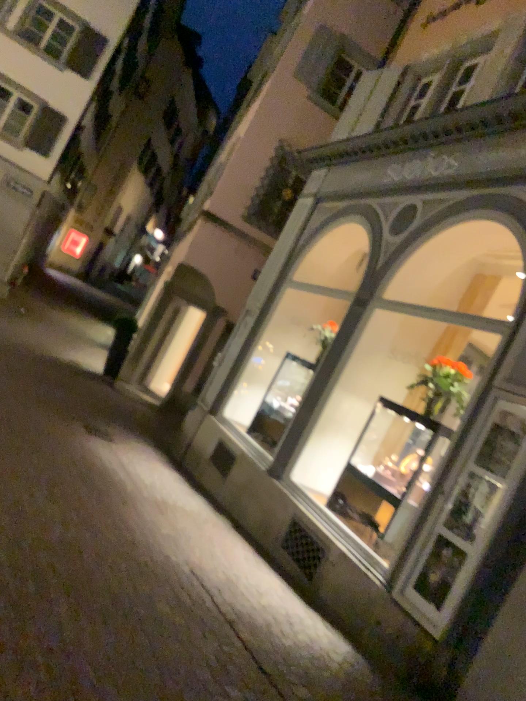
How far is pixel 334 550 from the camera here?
4730 mm

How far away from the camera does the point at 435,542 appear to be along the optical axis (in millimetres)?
3963

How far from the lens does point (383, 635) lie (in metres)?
3.88

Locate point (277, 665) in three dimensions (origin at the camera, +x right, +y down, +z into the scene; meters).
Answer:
(0.08, 1.75, 3.20)

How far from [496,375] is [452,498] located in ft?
2.95

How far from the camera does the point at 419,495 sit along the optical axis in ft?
14.9

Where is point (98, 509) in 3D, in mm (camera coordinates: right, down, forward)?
(-1242, 1262, 4473)

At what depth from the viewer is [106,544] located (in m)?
3.82

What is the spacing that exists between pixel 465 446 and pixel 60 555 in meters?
2.69

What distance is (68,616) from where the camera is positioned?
270 centimetres

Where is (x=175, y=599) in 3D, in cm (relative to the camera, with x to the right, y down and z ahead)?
(-51, 151, 347)

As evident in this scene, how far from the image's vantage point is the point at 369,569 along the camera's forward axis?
4.36m

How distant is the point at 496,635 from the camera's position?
3422 mm

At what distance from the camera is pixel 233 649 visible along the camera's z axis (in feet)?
10.4
